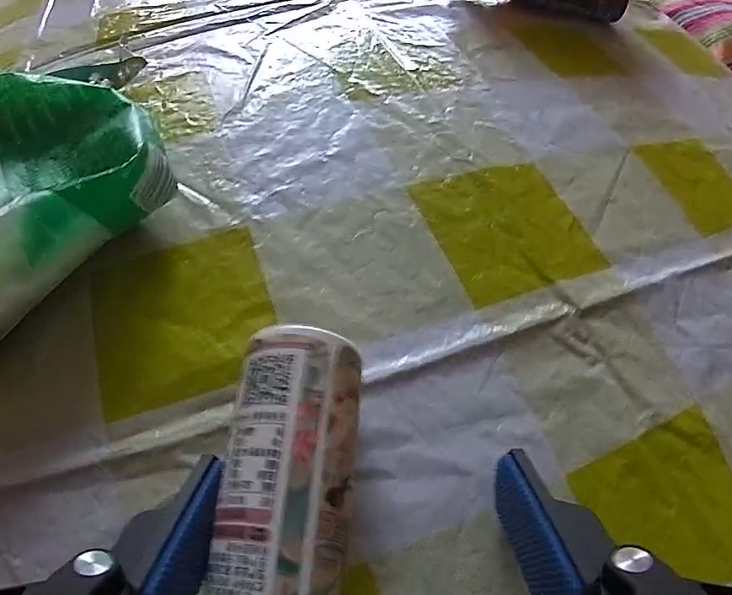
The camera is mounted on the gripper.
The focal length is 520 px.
Input: Which one's nearer, the surface at (416, 494) or the yellow-checked tablecloth at (489, 227)? Tell me briefly.
Output: Closer: the surface at (416, 494)
Input: How far is the surface at (729, 164) located from the surface at (683, 423)? Tell me briefly.
Output: ~0.160 m
Input: Checking: how far is the white tube-shaped bottle from my camera right now? Tell me briefly.
Output: Roughly 0.088 m.
Input: Find the distance between the surface at (702, 67) and the camera. Answer in a sentence.
Output: Its depth is about 0.275 m.
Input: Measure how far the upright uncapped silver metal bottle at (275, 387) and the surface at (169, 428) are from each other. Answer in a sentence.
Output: I don't see any upright uncapped silver metal bottle in this image.
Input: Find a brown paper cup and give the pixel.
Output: There isn't a brown paper cup in this view.
